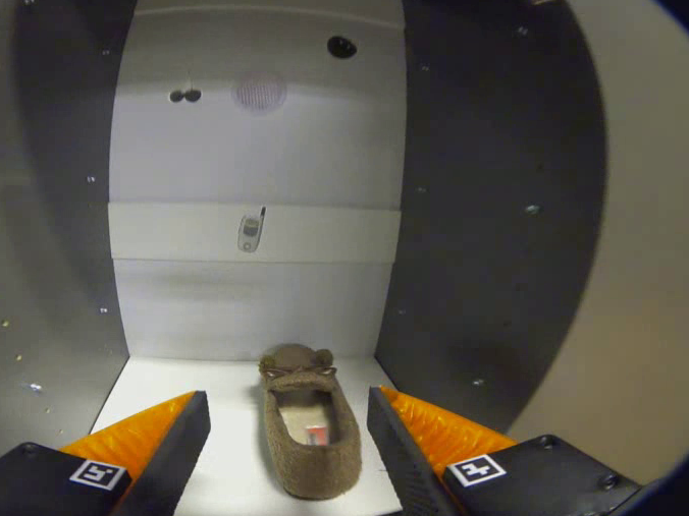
The scene depth at the small metal fitting at (x=250, y=232) is 35.9 centimeters.
The shoe cabinet at (x=254, y=181) appears at a camera distance of 34.7 centimeters.
The z-distance from the camera to the white bottom shelf at (x=231, y=488) is 20.0 centimeters.
Looking through the camera, the surface at (x=282, y=193) is about 35.9 centimeters away.
From where the picture was taken, the surface at (x=74, y=351) is about 21.6 centimeters away.
The 3D distance between the small metal fitting at (x=250, y=232) and the white bottom shelf at (x=231, y=488) comes to 29.9 centimeters.
